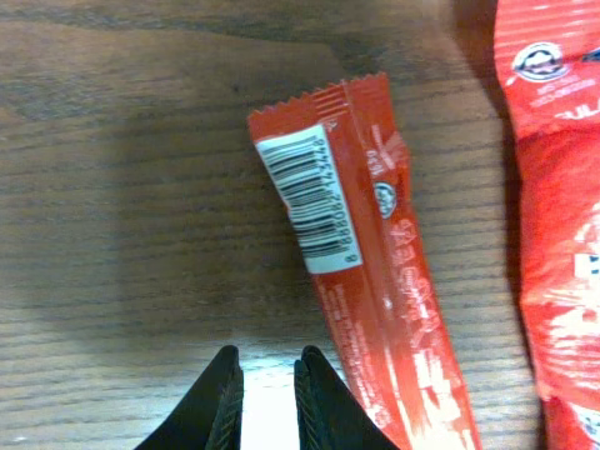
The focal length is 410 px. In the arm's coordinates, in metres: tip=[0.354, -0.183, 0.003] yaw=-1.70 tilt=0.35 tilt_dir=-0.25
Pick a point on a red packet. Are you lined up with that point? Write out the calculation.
Red packet: at (328, 139)
Going straight down, the gripper lands at: (259, 347)
Error right in the image ≈ 0.014 m
Error up in the image ≈ 0.053 m
Image right, in the arm's axes = (cos(yaw), sin(yaw)) = (cos(-1.70), sin(-1.70)) = (-0.129, -0.992)
Image up, in the arm's axes = (-sin(yaw), cos(yaw)) = (0.992, -0.129)
Move = error right · image right + error up · image up = 0.014 · (-0.129, -0.992) + 0.053 · (0.992, -0.129) = (0.051, -0.021) m
New position = tip + move = (0.354, -0.183) + (0.051, -0.021) = (0.405, -0.204) m
Length of the move = √(0.051² + (-0.021)²) = 0.055 m
Lined up (within 0.02 m)? 0.055 ≥ 0.02, so no
